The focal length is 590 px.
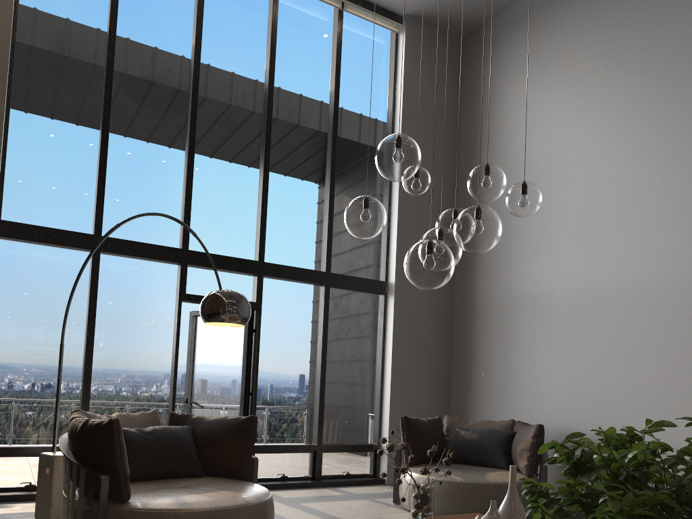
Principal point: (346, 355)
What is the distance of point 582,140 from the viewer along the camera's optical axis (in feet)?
20.4

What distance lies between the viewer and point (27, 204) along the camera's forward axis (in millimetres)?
5572

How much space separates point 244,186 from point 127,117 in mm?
1357

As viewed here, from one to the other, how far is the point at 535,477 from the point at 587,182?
307 centimetres

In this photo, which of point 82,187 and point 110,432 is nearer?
point 110,432

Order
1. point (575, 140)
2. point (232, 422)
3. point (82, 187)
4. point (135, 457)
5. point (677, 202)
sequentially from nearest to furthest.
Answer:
point (135, 457), point (232, 422), point (677, 202), point (82, 187), point (575, 140)

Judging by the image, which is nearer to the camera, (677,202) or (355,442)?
(677,202)

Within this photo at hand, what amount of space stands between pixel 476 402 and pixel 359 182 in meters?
3.13

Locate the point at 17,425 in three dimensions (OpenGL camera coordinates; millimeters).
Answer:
(-3045, -645, -5479)

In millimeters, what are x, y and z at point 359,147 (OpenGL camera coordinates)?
(175, 2629, -7471)

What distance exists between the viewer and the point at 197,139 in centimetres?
642

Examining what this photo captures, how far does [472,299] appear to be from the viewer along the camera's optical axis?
7527 mm

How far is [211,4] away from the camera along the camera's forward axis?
21.5ft

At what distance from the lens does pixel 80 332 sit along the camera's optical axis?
5.77 meters

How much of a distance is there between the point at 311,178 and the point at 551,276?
9.92ft

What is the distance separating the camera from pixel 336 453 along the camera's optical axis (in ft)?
23.5

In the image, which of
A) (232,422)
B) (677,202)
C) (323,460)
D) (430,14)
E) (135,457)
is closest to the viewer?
(135,457)

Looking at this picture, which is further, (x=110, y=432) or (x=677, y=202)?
(x=677, y=202)

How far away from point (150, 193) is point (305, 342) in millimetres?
2344

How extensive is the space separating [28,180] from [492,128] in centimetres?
531

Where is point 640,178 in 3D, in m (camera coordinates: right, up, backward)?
(2.80, 1.69, -5.61)

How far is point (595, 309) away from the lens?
19.5ft

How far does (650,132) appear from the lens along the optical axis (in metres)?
5.56
